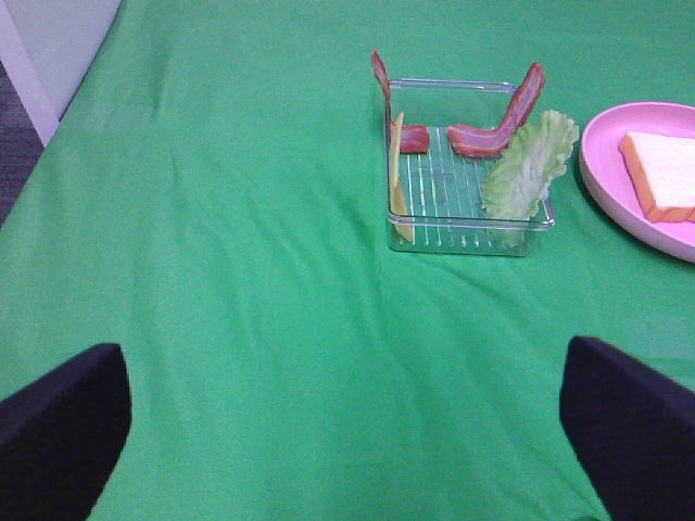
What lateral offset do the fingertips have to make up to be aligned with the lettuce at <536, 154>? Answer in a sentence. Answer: Seen from the wrist camera, the lettuce at <536, 154> is offset from the fingertips by 16.8 cm right.
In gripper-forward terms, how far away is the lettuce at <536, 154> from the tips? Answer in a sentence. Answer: The fingertips would draw even with the lettuce at <536, 154> after a forward move of 34.8 cm.
